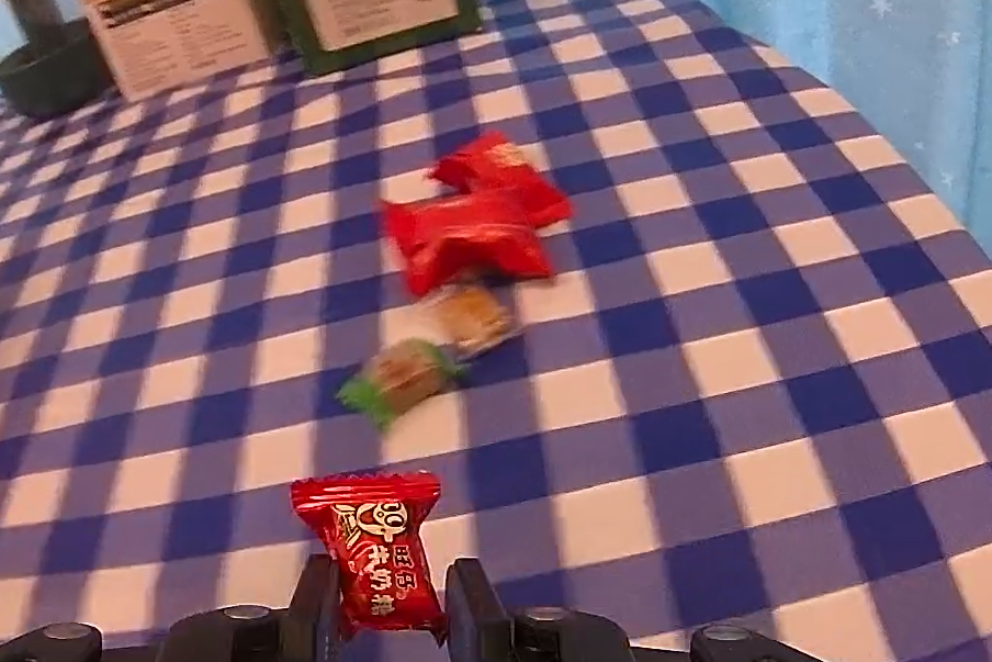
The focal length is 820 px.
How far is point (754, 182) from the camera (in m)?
0.340
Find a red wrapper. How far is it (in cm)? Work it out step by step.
Location: (446, 237)
Edges: (398, 249), (534, 230)
Apparent span = √((534 - 398)² + (249 - 230)²) = 137 px
True span ≈ 5.5 cm
Depth = focal length · true span / apparent span = 820 · 5.5 / 137 = 32.9 cm
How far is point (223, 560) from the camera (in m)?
0.275
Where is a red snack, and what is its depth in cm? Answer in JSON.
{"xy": [367, 520], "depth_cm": 14.8}
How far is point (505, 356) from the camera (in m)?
0.307
